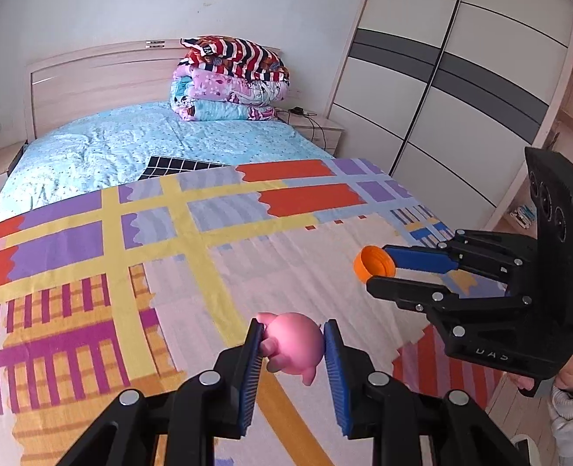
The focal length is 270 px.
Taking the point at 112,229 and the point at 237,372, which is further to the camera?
the point at 112,229

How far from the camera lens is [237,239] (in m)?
0.30

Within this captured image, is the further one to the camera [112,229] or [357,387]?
[112,229]

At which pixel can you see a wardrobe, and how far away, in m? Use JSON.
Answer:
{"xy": [461, 93], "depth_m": 1.335}

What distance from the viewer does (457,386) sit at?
21.6 cm

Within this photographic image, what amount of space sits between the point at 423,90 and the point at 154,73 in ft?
5.93

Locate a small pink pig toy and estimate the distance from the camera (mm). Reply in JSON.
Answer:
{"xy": [293, 347], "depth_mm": 103}

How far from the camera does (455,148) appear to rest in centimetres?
148.9

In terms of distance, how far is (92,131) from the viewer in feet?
3.59

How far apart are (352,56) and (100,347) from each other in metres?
2.50

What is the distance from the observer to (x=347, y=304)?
0.898 feet

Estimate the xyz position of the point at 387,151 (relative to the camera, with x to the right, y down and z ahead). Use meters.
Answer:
(0.777, -0.647, 1.929)

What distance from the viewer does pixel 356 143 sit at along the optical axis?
2.15 metres

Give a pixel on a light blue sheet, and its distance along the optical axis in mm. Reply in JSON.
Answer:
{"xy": [110, 150], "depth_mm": 947}

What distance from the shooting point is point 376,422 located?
5.9cm

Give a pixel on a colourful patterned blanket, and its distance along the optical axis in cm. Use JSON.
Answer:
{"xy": [154, 269], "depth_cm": 24.6}

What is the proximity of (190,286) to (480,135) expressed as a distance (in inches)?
72.44

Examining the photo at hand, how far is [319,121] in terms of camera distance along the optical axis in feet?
6.69

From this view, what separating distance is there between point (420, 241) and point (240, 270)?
29.9 cm

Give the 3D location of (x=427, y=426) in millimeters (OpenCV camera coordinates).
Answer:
(42, 56, 56)

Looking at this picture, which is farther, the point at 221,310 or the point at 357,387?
the point at 221,310

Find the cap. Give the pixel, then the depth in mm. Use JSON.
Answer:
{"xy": [373, 262], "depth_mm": 186}
